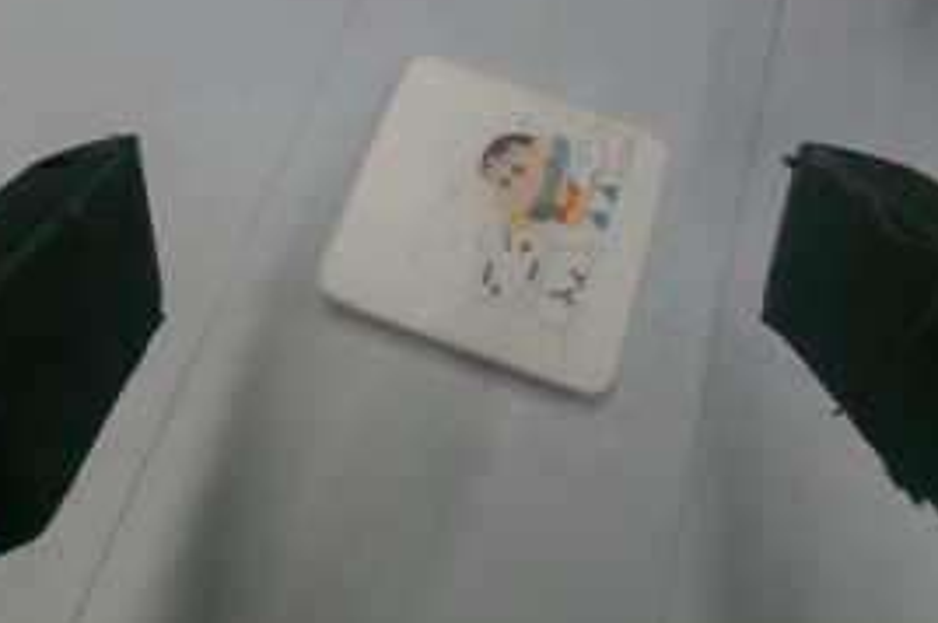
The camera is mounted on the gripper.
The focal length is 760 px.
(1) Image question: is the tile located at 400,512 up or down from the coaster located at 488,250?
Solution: Down
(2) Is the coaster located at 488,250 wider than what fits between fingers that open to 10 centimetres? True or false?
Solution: False
